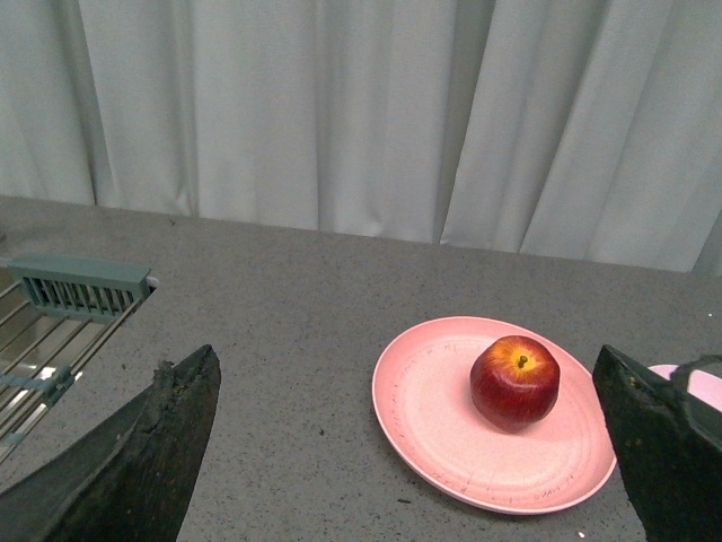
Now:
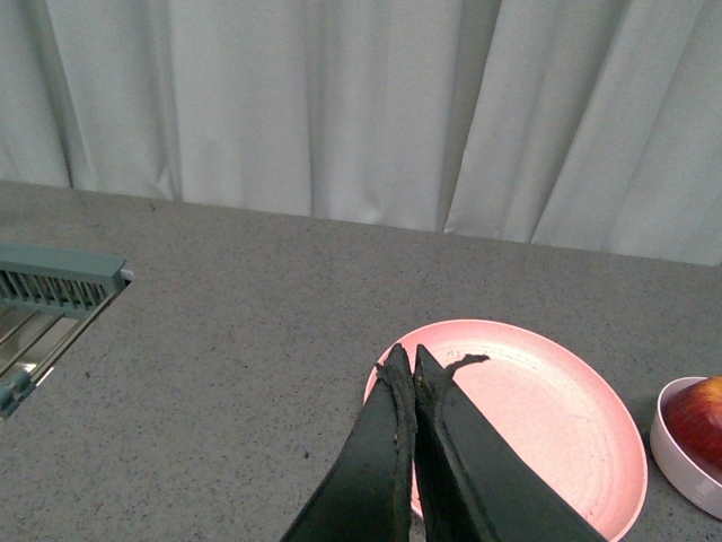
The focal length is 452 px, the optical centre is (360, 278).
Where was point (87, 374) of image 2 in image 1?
[123, 366]
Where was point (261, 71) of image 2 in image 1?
[274, 100]
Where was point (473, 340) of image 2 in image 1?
[467, 335]
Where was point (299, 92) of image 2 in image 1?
[309, 117]
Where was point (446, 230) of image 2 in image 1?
[441, 242]
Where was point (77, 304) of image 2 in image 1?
[104, 310]
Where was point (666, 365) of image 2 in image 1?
[640, 357]
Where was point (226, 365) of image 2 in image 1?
[247, 358]
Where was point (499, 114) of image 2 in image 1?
[487, 136]
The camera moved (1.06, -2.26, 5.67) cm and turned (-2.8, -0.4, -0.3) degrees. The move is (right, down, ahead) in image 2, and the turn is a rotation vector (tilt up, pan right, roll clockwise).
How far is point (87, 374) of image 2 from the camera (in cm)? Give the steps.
Match in image 1: (123, 366)
Lens distortion: small
With the camera's turn undone = (123, 366) rotated by (2.8, 0.4, 0.3) degrees = (129, 342)
Shift in x = 129 - 87 = 42 px
Pixels from centre = 129 - 360 = -231 px
Depth = (focal length × move right - pixels from centre × move ahead) / shift = (452 × 1.06 - (-231) × 5.67) / 42 = (479.12 - (-1309.77)) / 42 = 1788.89 / 42 = 42.6 cm
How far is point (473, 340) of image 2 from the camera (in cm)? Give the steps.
Match in image 1: (467, 335)
Lens distortion: small
With the camera's turn undone = (467, 335) rotated by (2.8, 0.4, 0.3) degrees = (470, 313)
Shift in y = 313 - 340 = -27 px
Pixels from centre = 313 - 278 = 35 px
Depth = (focal length × move down - pixels from centre × move ahead) / shift = (452 × (-2.26) - 35 × 5.67) / (-27) = (-1021.52 - 198.45) / (-27) = -1219.97 / (-27) = 45.2 cm
